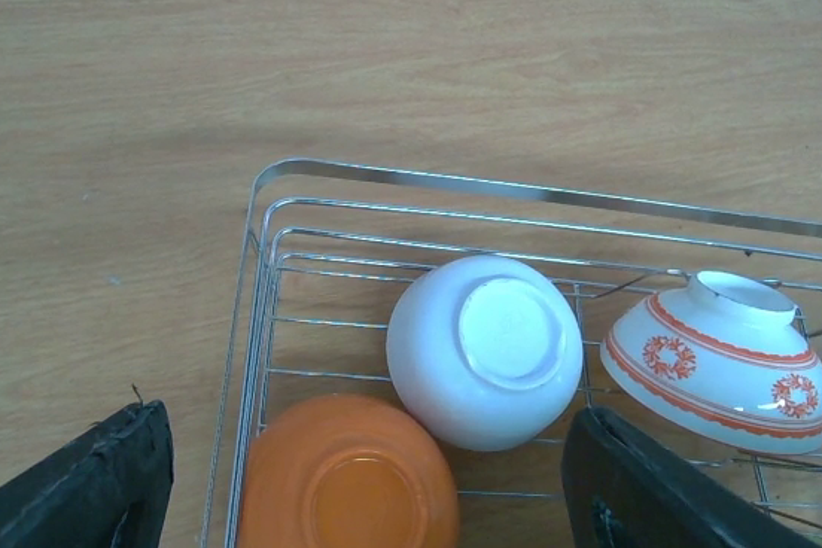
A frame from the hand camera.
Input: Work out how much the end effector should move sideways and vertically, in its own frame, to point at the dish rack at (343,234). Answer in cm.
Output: 1.8 to the left, 10.1 down
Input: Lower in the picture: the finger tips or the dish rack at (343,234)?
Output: the finger tips
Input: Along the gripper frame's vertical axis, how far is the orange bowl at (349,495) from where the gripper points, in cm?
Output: 14.3 down
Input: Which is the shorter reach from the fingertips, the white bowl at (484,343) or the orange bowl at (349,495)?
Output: orange bowl
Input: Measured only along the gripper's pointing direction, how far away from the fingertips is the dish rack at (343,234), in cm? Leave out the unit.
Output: 28.0
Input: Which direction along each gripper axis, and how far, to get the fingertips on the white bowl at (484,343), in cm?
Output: 5.8 to the right, 10.8 down, 17.0 forward
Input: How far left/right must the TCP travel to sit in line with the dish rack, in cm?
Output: 1.8 to the left
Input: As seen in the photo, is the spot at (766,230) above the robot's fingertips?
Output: yes
